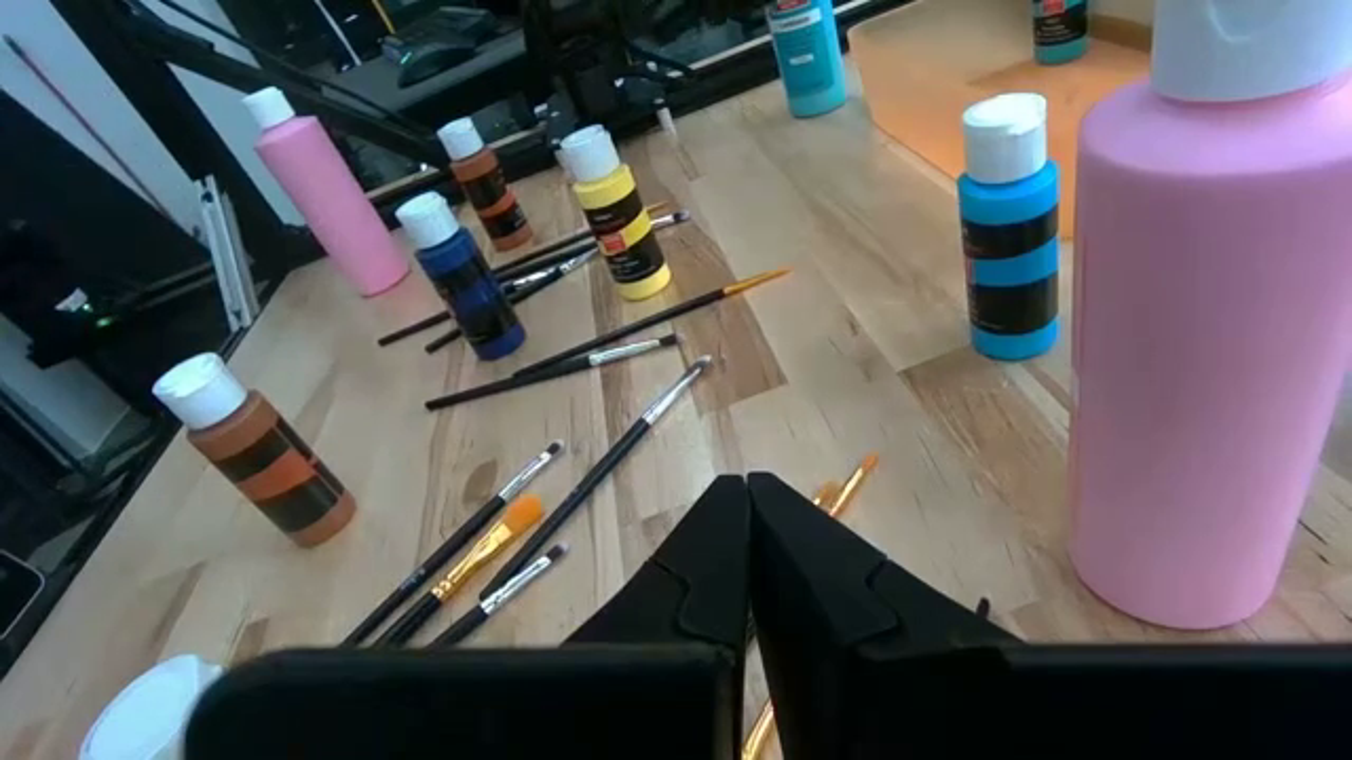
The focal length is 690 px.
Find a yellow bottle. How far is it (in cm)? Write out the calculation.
Location: (603, 178)
Opposite edges: (581, 131), (651, 294)
Span in the image = sqrt((651 - 581)^2 + (294 - 131)^2) = 177 px
Physical span: about 9.9 cm
Depth = focal length * physical span / span in the image = 690 * 9.9 / 177 = 38.6 cm
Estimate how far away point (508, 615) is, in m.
0.26
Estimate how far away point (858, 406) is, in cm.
29.0
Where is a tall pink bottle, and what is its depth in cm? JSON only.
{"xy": [1213, 224], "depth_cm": 11.8}
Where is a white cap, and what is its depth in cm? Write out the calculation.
Location: (199, 389)
Opposite edges: (177, 363), (222, 419)
Span in the image = sqrt((222 - 177)^2 + (419 - 363)^2) = 72 px
Physical span: about 3.1 cm
Depth = focal length * physical span / span in the image = 690 * 3.1 / 72 = 29.7 cm
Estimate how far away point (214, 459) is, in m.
0.30
